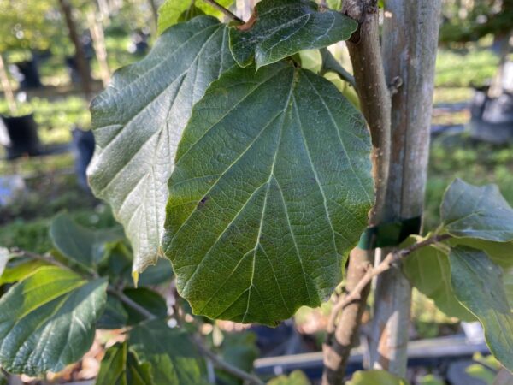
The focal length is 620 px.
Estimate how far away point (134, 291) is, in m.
0.369
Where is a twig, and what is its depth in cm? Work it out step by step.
Pixel: (377, 272)
Endpoints: (327, 324), (448, 234)
Apparent span = sqrt((448 - 327)^2 + (324 - 234)^2) = 151 px
Physical span ≈ 7.7 cm
Depth = focal length * physical span / apparent span = 620 * 7.7 / 151 = 31.6 cm
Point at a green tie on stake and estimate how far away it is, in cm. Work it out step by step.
Pixel: (389, 233)
Endpoints: (358, 244), (421, 223)
Apparent span = sqrt((421 - 358)^2 + (244 - 223)^2) = 66 px
Physical span ≈ 3.3 cm
Depth = focal length * physical span / apparent span = 620 * 3.3 / 66 = 31.0 cm
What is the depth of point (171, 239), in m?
0.278
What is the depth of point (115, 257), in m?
0.380
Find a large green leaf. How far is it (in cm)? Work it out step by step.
Pixel: (266, 193)
Endpoints: (232, 319), (299, 70)
Apparent span = sqrt((299 - 232)^2 + (319 - 70)^2) = 258 px
Physical span ≈ 11.6 cm
Depth = focal length * physical span / apparent span = 620 * 11.6 / 258 = 27.9 cm
